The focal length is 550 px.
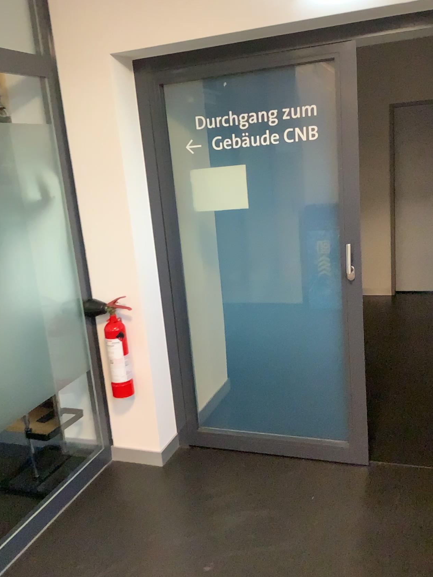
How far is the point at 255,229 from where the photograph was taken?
2.72 metres

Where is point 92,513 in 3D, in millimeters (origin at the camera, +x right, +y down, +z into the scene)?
(-576, 1044, 2574)

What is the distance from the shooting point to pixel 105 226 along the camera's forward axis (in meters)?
2.70

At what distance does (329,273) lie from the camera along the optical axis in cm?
261

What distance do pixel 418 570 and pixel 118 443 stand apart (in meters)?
1.60

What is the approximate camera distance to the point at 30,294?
2.52m

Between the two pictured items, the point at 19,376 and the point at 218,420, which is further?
the point at 218,420

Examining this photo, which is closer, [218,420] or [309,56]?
[309,56]

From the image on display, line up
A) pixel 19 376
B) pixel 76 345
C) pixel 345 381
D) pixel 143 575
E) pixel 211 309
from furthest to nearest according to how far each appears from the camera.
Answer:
pixel 211 309
pixel 76 345
pixel 345 381
pixel 19 376
pixel 143 575

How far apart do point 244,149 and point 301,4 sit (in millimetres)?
684

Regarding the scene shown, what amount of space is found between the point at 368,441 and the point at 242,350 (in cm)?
87

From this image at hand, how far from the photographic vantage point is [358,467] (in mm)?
2775

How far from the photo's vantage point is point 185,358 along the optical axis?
2.99 meters

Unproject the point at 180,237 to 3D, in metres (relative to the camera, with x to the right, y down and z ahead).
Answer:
(-0.22, -0.31, 3.39)

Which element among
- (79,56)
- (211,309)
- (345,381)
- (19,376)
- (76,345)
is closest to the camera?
(19,376)

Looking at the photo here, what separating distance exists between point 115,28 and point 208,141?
642mm

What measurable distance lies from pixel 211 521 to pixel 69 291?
1.30 metres

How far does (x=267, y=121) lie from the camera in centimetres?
253

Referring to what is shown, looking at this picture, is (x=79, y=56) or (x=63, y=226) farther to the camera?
(x=63, y=226)

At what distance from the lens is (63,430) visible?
3.15 metres

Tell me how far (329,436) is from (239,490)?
580mm

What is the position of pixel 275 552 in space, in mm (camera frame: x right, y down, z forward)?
(237, 1055, 2217)

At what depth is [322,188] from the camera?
253 cm
